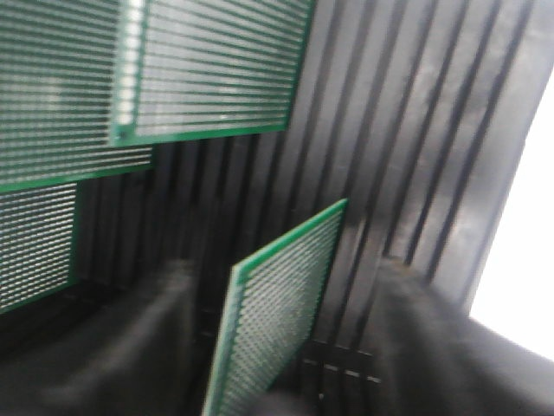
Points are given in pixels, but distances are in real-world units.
The point at (173, 48) and the point at (415, 198) sit about 11 centimetres from each other.
The distance between the lens and the point at (53, 396) is 6 centimetres.
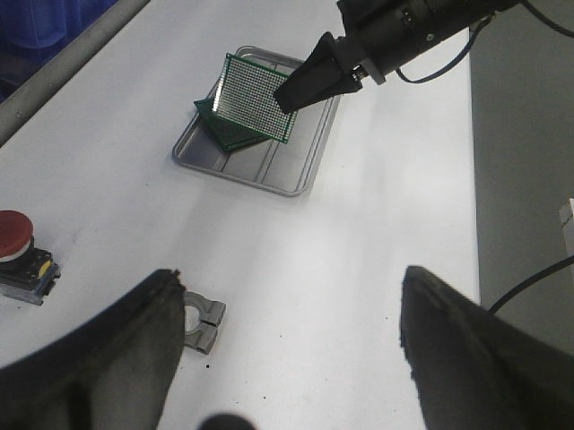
The point at (364, 403) and the point at (470, 279) sit about 16 centimetres from each other.
The distance between the lens and the point at (123, 33) is 60 centimetres.
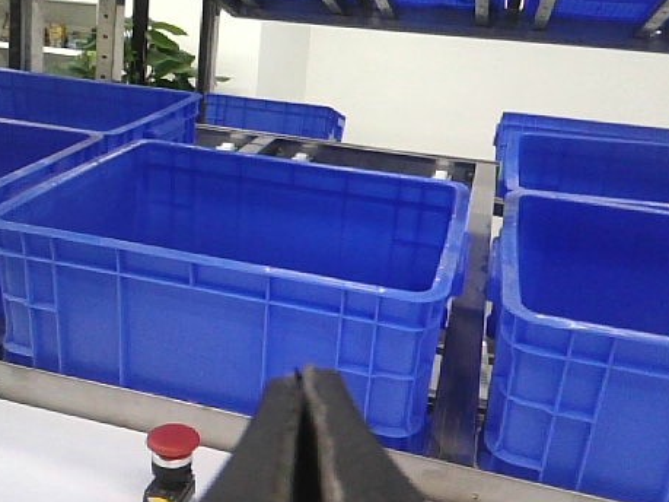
The point at (311, 111) and the point at (440, 394) sit about 169 centimetres from each other.
The distance between the lens and the point at (315, 448) is 9 centimetres.
